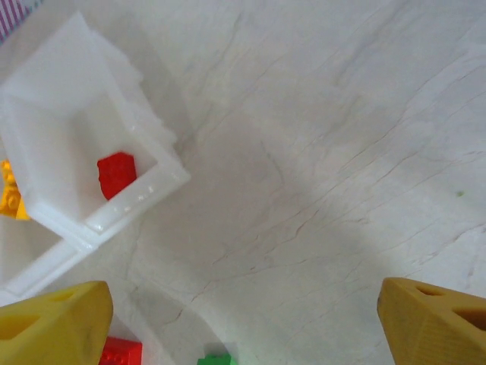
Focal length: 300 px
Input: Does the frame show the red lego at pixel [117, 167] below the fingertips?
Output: No.
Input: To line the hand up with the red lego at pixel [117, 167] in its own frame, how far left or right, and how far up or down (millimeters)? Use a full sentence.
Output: Aligning the claw with the red lego at pixel [117, 167] in the gripper's frame takes 125 millimetres to the left and 45 millimetres down.
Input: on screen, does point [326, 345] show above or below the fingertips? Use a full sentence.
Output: In the picture, point [326, 345] is below the fingertips.
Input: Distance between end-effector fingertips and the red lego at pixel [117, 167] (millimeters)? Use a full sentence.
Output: The distance separating the red lego at pixel [117, 167] from the fingertips is 247 millimetres.
